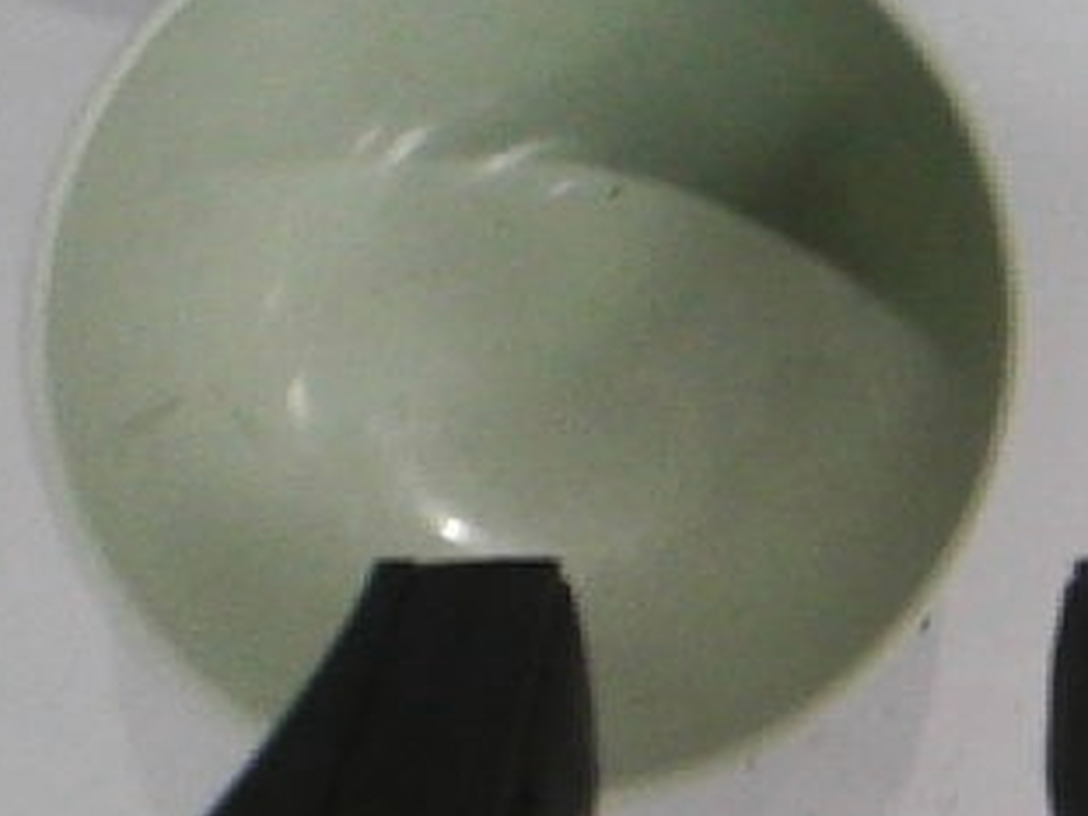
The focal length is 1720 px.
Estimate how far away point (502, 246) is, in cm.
29.3
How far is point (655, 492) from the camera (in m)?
0.282
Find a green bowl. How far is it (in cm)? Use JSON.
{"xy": [523, 215], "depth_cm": 29.4}
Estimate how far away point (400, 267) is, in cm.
29.2
